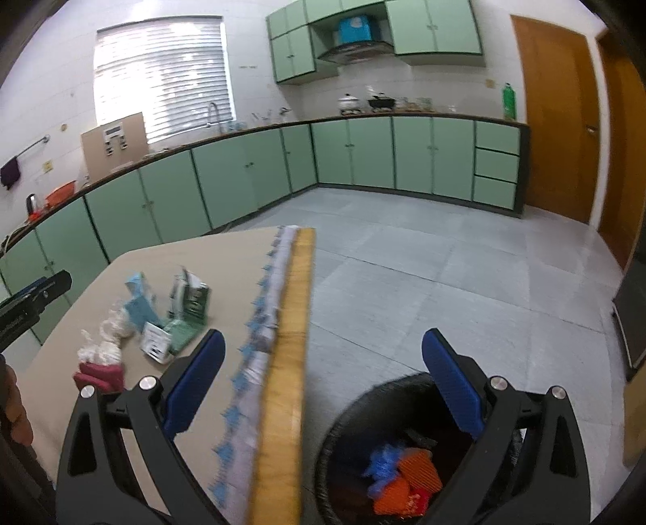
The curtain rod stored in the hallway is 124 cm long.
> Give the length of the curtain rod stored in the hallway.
The curtain rod is 124 cm long.
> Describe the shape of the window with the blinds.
The window is roughly rectangular.
> Please tell me the depth of point column 460, row 206 as seen from the camera. (Unit: m) Round it.
1.8 metres
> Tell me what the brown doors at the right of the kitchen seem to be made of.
They seem to be made of wood.
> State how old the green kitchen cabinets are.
I can't tell the cabinets' age from a photo.
> Does the bin @ column 343, row 436 sit beyond the 0.6 metres mark from the camera? True or false?
false
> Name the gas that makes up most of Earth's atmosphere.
Nitrogen
> For this image, is the camera closer to point column 149, row 348 or not, when compared with point column 439, row 103? True or false?
true
